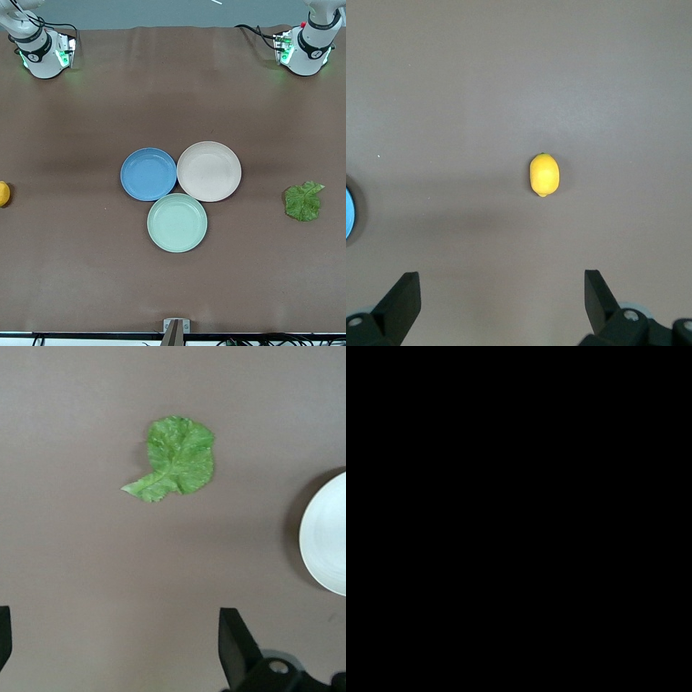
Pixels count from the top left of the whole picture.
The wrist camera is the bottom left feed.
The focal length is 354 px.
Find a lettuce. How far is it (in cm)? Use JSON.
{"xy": [176, 458], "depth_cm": 57.8}
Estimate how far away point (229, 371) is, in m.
0.564
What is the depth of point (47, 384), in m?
0.574
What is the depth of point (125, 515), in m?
0.609
